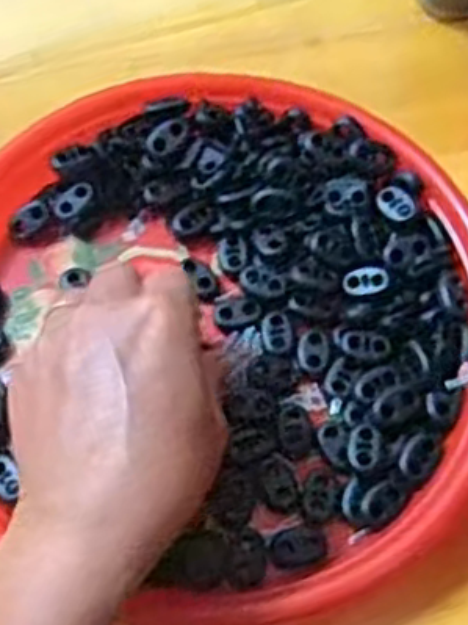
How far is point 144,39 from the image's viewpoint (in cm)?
49.3

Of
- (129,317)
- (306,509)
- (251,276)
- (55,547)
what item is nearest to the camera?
(55,547)

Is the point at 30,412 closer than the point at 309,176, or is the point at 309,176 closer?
the point at 30,412

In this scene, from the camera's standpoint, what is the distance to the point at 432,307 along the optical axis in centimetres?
39.2

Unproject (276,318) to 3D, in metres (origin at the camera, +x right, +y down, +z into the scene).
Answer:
(0.018, 0.003, 0.402)

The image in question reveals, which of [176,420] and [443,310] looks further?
[443,310]

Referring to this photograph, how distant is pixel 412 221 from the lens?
0.407m

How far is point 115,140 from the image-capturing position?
425 millimetres

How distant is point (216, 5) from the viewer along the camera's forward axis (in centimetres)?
49.7

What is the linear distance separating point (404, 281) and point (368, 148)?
0.061 metres

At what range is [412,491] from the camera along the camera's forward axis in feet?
1.203

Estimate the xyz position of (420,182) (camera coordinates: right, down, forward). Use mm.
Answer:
(79, -55, 412)

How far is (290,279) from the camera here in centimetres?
40.6

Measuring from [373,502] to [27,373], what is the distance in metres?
0.140

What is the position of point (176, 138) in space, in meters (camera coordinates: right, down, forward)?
(-0.026, -0.077, 0.424)

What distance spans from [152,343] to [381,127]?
171 millimetres

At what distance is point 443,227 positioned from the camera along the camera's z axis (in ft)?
1.327

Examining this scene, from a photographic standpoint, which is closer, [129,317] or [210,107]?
[129,317]

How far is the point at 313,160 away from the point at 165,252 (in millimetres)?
76

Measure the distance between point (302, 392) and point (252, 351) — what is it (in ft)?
0.090

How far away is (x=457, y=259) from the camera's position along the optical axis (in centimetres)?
40.0

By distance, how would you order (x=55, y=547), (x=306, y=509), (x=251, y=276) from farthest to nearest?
(x=251, y=276) > (x=306, y=509) > (x=55, y=547)
